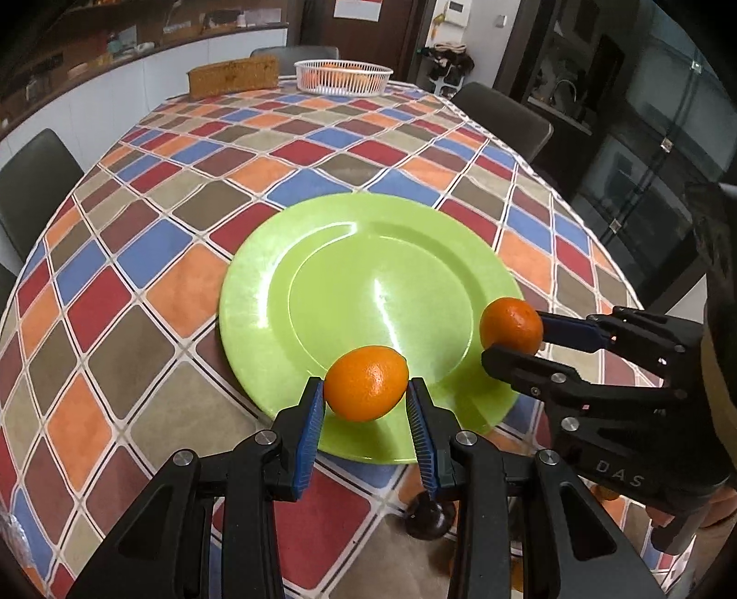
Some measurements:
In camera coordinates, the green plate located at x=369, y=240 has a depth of 230 mm.
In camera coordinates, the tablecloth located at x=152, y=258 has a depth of 196 mm.
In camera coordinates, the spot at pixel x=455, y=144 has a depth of 428 mm.
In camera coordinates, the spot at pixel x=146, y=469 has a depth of 112 mm.
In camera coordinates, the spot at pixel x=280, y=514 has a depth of 118 mm.
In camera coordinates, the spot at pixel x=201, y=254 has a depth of 206 mm.
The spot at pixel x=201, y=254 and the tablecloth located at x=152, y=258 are 52 mm apart.
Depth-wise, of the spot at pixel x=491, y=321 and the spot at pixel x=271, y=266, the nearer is the spot at pixel x=491, y=321.
